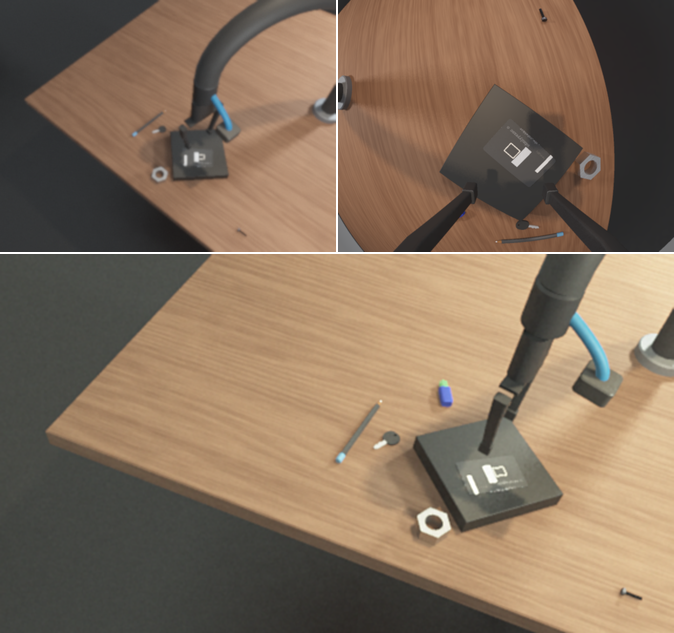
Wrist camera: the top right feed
Operator: In this picture, the key seen at column 524, row 225 is left of the gripper or right?
Robot: right
Operator: Checking alignment with the nut seen at column 592, row 167: does the arm go left or right?
Robot: right
Operator: my fingertips and the bolt seen at column 543, row 16: how far apart in cm? Digits only.
Robot: 25.2
Operator: Do you know how far the fingertips are from the pencil seen at column 531, row 238 in cm? Digits only.
Robot: 19.3
Operator: What up/down adjustment of the end effector, in its own frame, centers it on the key seen at column 524, row 225 in cm? Digits only. Count down as positive.
Robot: 13.1
